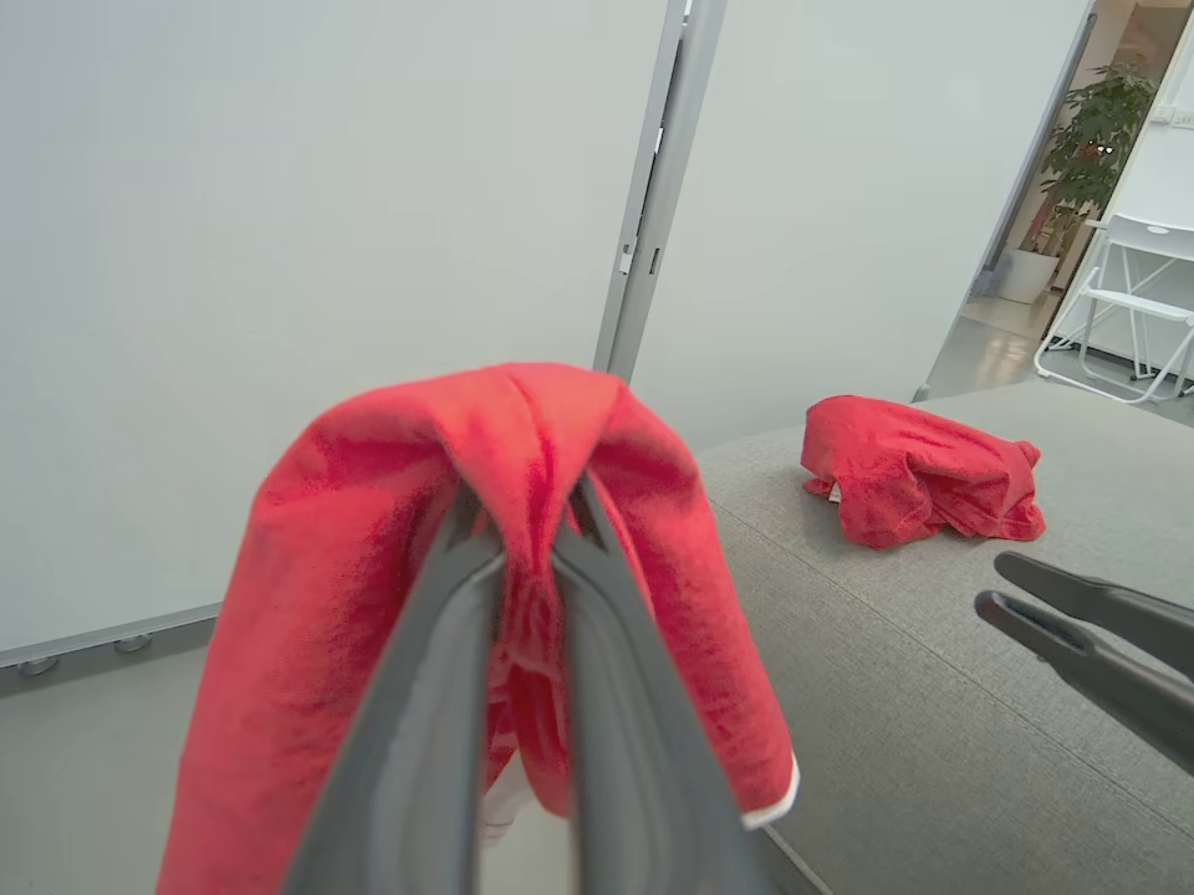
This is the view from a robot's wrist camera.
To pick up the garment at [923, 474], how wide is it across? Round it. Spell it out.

ten centimetres

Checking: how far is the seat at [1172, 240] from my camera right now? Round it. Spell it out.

two hundred sixty-nine centimetres

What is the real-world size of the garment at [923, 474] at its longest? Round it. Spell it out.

nineteen centimetres

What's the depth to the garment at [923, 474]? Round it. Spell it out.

forty-eight centimetres

